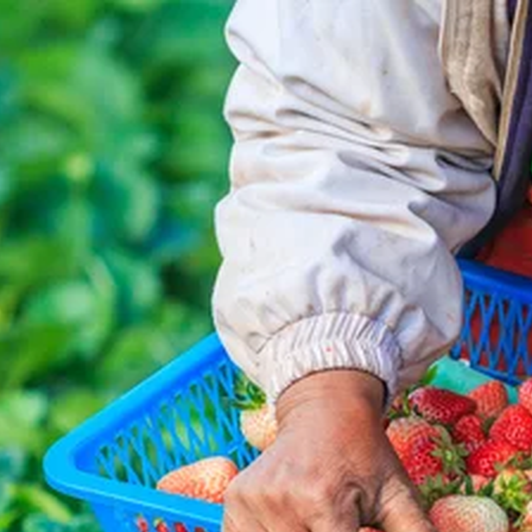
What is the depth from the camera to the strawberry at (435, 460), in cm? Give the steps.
Edge pixels: (400, 456), (463, 456)
True size across the line of sight ≈ 6.6 cm
Size in pixels = 463 - 400 = 63 px
Focal length ≈ 4170 px
Depth = focal length · true size / size in pixels = 4170 · 6.6 / 63 = 436.9 cm
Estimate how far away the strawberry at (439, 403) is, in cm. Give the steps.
Edge pixels: (410, 395), (474, 414)
True size across the line of sight ≈ 7.2 cm
Size in pixels = √((474 - 410)² + (414 - 395)²) = 67 px
Depth = focal length · true size / size in pixels = 4170 · 7.2 / 67 = 448.1 cm
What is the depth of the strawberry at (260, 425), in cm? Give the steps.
Edge pixels: (261, 404), (261, 452)
True size across the line of sight ≈ 5.1 cm
Size in pixels = 452 - 404 = 48 px
Depth = focal length · true size / size in pixels = 4170 · 5.1 / 48 = 443.1 cm
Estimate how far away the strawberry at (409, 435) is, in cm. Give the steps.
Edge pixels: (391, 446), (437, 428)
True size across the line of sight ≈ 5.2 cm
Size in pixels = √((437 - 391)² + (446 - 428)²) = 49 px
Depth = focal length · true size / size in pixels = 4170 · 5.2 / 49 = 442.5 cm
